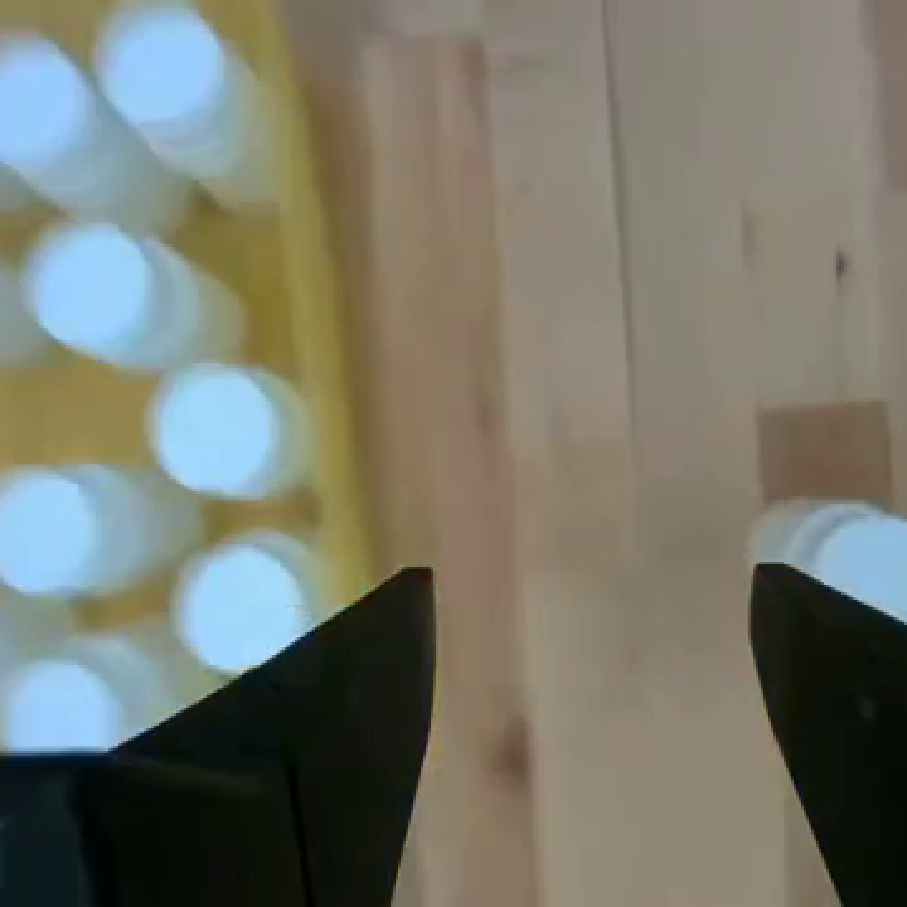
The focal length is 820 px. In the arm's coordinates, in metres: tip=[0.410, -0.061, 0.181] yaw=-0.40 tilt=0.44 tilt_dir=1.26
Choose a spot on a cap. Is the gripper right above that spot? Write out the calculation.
Cap: at (245, 613)
Spot straight below the gripper: (581, 559)
Offset right in the image ≈ -0.094 m
Offset up in the image ≈ -0.012 m
Image right, in the arm's axes = (cos(yaw), sin(yaw)) = (cos(-0.40), sin(-0.40)) = (0.921, -0.389)
Image up, in the arm's axes = (-sin(yaw), cos(yaw)) = (0.389, 0.921)
Move = offset right × image right + offset up × image up = -0.094 × (0.921, -0.389) + (-0.012) × (0.389, 0.921) = (-0.091, 0.026) m
New position = tip + move = (0.410, -0.061) + (-0.091, 0.026) = (0.319, -0.035) m
Length of the move = √((-0.091)² + 0.026²) = 0.095 m
Lined up (within 0.02 m)? 0.095 ≥ 0.02, so no
